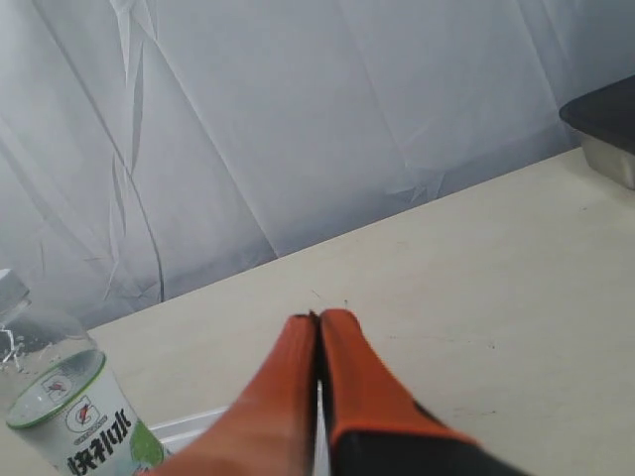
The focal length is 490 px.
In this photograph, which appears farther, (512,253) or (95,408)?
(512,253)

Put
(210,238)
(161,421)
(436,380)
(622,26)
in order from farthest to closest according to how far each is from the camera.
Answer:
(210,238) > (622,26) > (161,421) > (436,380)

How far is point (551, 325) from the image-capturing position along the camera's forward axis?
40.8cm

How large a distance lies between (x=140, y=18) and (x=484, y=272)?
0.57 meters

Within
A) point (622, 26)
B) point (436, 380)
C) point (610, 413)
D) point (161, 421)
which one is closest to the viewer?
point (610, 413)

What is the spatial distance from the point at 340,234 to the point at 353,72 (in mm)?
254

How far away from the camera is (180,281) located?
0.86 metres

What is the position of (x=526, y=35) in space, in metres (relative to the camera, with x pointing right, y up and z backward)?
(0.286, 0.249, -0.672)

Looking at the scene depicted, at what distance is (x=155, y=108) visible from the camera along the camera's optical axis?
739 mm

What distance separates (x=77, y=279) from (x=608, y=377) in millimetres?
823

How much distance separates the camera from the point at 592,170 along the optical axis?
1.992 ft

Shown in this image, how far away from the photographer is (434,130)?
72.8 cm

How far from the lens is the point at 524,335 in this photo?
0.41 meters

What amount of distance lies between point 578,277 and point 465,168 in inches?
12.86

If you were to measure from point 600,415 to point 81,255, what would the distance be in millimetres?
799

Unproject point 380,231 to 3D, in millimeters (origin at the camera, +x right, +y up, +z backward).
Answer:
(90, -19, -686)

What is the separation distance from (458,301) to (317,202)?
35.0cm

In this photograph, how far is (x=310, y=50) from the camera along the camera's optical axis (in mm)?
693

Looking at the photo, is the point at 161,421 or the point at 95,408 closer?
the point at 95,408

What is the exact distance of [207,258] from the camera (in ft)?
2.75

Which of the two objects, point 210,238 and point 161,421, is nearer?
point 161,421

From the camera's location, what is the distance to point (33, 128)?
2.502ft

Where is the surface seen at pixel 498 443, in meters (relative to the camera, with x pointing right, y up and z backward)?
(0.123, -0.152, -0.332)
